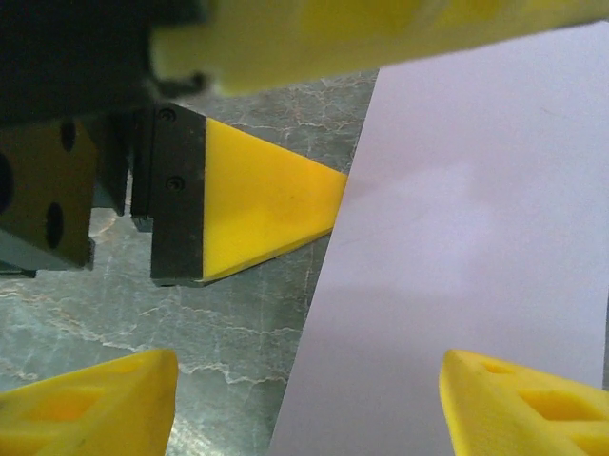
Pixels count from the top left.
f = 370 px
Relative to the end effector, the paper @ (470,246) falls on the right.
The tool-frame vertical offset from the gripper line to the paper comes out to 0.3 cm up.
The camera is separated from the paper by 14.2 cm.
